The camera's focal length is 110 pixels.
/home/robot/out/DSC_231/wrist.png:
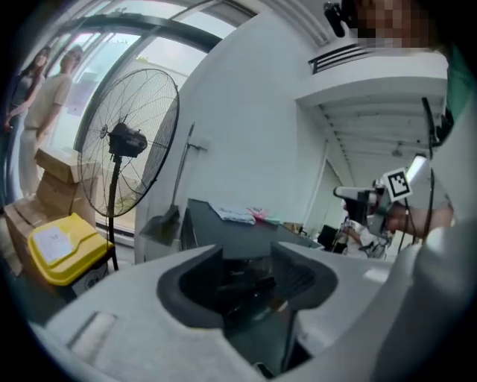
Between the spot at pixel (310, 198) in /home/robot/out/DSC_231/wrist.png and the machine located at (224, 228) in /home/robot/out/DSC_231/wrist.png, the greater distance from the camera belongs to the spot at pixel (310, 198) in /home/robot/out/DSC_231/wrist.png.
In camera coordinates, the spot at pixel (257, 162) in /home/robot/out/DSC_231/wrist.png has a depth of 112.1 centimetres.
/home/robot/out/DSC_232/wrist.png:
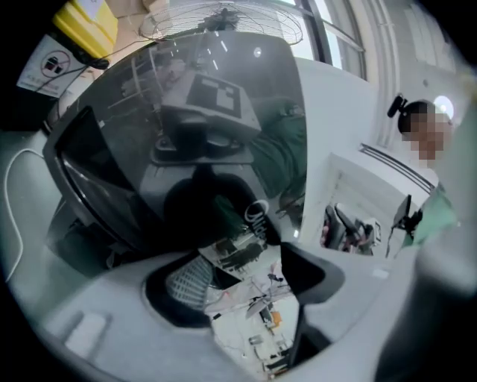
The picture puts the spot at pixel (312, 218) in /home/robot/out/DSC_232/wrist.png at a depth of 246.0 centimetres.
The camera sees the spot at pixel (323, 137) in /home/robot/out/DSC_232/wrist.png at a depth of 115.0 centimetres.
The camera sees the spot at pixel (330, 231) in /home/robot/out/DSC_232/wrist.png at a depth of 21.6 centimetres.
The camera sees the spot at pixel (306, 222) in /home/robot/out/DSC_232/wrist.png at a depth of 258.5 centimetres.
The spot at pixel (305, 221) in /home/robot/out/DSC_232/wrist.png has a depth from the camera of 255.0 centimetres.
